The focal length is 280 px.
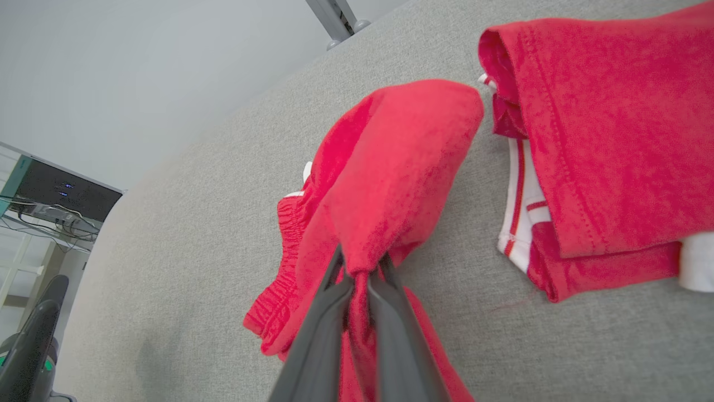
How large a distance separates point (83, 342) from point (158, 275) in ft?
0.80

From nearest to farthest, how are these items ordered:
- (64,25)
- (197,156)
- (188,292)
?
(188,292)
(197,156)
(64,25)

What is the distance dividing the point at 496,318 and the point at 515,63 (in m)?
0.13

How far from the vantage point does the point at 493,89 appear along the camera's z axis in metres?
0.18

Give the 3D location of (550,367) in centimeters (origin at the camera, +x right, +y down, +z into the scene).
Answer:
(9.2, 6.9, 12.7)

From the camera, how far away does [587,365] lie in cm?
12.0

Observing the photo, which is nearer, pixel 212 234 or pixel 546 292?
pixel 546 292

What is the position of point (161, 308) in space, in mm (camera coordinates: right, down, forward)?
(-243, 106, 335)

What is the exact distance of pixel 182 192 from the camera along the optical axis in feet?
1.35

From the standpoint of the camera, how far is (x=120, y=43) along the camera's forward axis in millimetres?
553

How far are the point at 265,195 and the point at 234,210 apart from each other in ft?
0.17

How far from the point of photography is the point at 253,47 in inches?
23.37

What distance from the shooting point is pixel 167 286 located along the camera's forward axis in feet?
1.12

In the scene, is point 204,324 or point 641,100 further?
point 204,324

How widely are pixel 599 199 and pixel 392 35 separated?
0.26 metres

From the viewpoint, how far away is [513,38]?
4.83 inches

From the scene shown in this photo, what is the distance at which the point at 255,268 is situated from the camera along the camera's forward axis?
0.26 m
